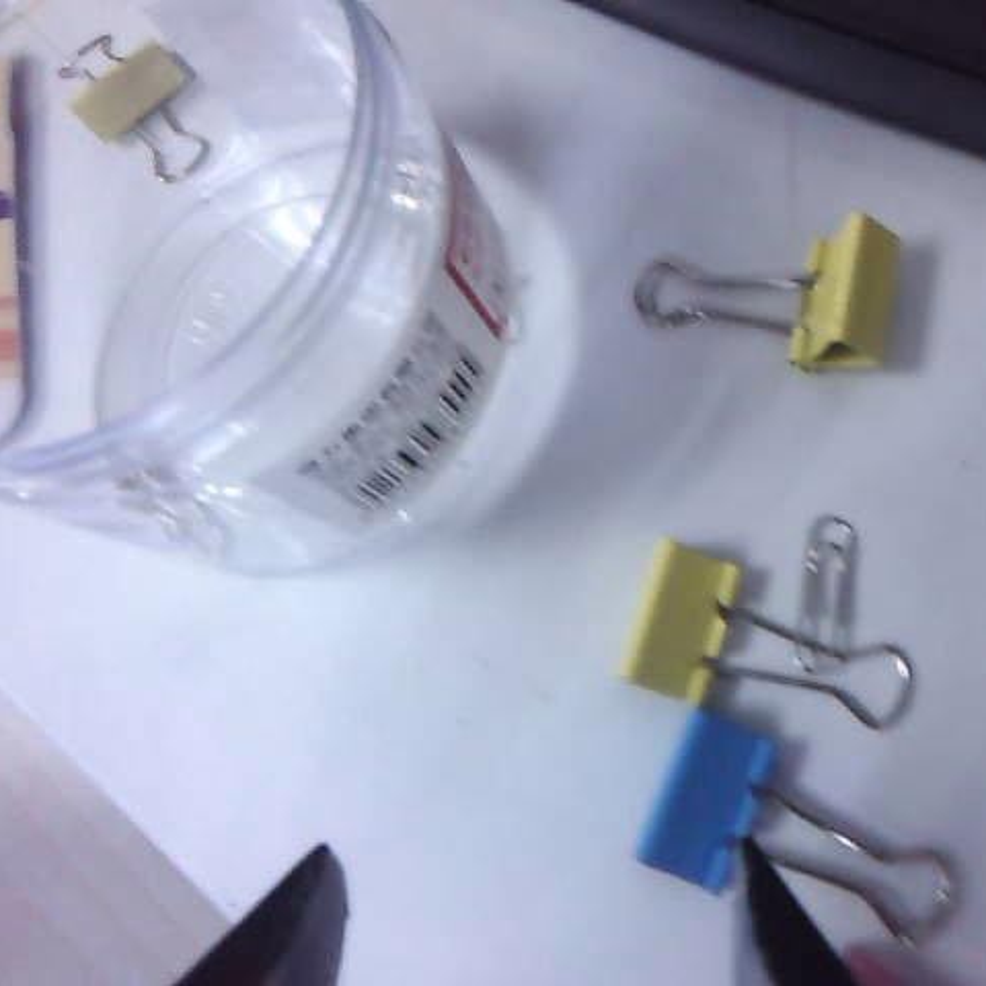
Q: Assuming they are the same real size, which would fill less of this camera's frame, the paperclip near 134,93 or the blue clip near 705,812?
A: the paperclip
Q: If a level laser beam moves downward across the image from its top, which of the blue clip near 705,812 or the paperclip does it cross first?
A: the paperclip
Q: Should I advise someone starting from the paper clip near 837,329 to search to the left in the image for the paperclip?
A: yes
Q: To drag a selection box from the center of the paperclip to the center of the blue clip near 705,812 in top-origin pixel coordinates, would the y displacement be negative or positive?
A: positive
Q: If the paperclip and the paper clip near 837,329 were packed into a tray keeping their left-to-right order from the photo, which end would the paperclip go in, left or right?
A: left
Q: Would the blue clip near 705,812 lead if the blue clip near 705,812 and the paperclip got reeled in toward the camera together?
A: yes
